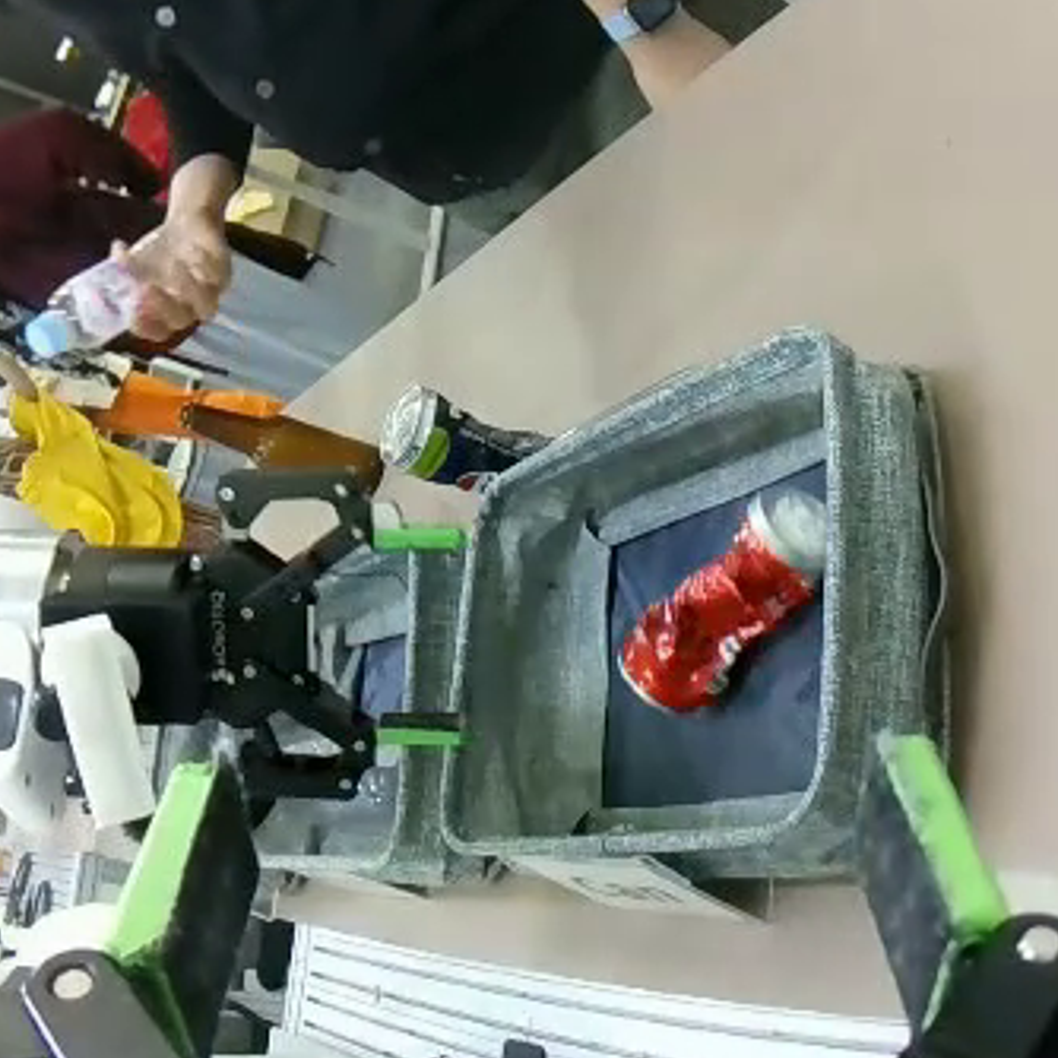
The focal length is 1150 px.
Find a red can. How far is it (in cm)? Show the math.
Position in the image: (688, 641)
Edges: (701, 569), (763, 632)
Size in the image = √((763 - 701)² + (632 - 569)²) = 88 px
True size ≈ 4.3 cm
Distance from the camera = focal length · true size / size in the image = 1150 · 4.3 / 88 = 56.2 cm
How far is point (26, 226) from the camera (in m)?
2.146
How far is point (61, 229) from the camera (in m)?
2.178
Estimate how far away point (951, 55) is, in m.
0.551
